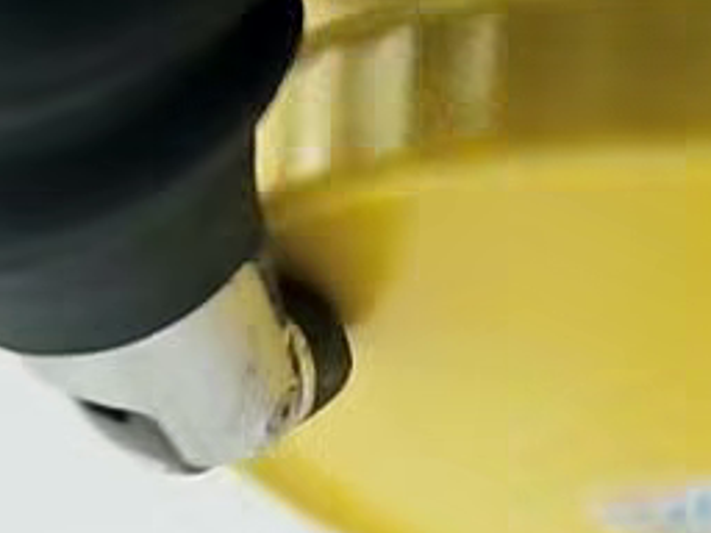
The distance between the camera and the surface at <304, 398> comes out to 11.7 centimetres.
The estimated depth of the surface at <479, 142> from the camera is 7.2 centimetres.
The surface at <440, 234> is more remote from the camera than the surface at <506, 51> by 3.2 centimetres.
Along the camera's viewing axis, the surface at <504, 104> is 7.0 centimetres out.
